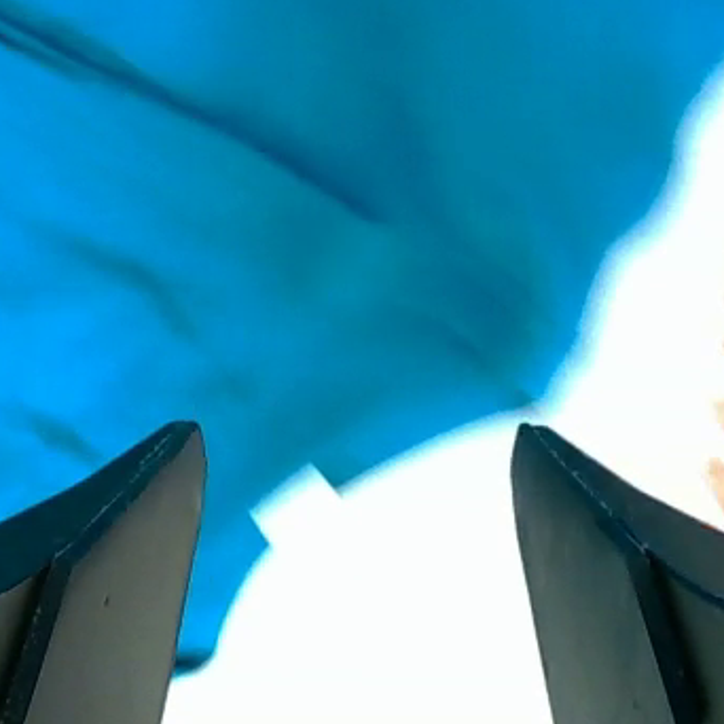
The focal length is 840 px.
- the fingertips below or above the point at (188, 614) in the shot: Above.
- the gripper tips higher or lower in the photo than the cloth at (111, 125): Lower.
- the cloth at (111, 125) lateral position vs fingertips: Left 51 millimeters.
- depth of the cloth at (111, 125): 171 millimeters.
